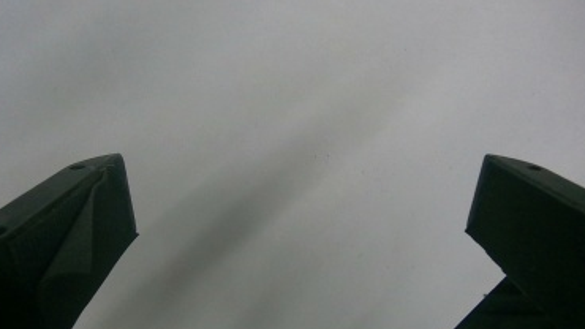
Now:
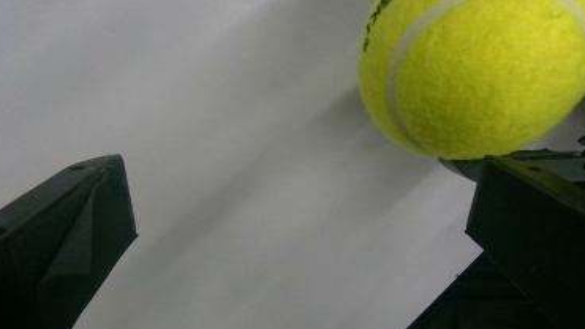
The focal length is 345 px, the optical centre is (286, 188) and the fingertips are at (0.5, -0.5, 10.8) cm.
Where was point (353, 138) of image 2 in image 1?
[368, 145]
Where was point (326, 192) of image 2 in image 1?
[342, 204]
